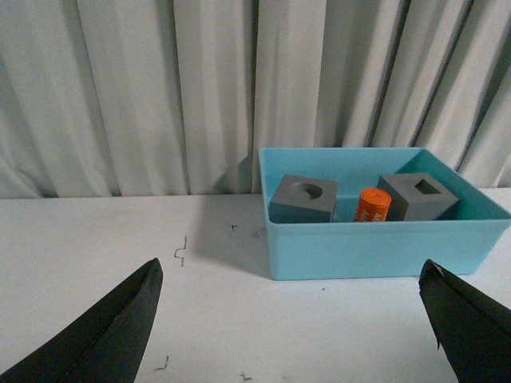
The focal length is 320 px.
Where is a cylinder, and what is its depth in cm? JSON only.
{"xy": [373, 204], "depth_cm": 44.3}
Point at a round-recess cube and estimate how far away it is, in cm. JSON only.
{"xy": [303, 200], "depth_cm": 46.4}
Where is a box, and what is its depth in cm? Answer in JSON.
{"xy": [375, 243], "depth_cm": 40.3}
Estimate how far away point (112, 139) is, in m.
0.551
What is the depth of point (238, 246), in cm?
50.3
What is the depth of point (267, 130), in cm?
55.6
